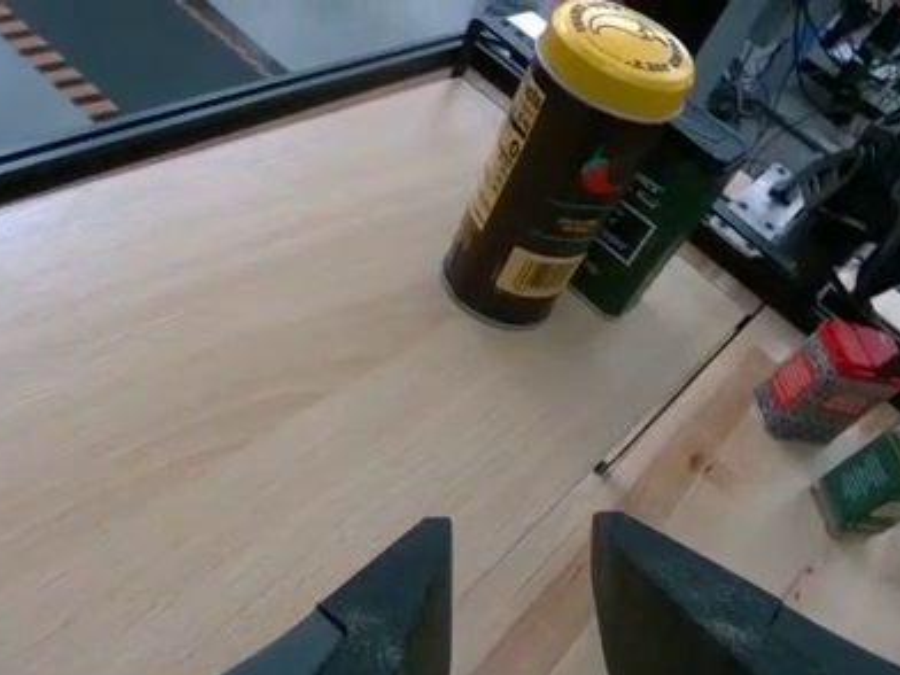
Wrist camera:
finger-to-yellow-lidded jar at 611,76 gap: 16.9 centimeters.
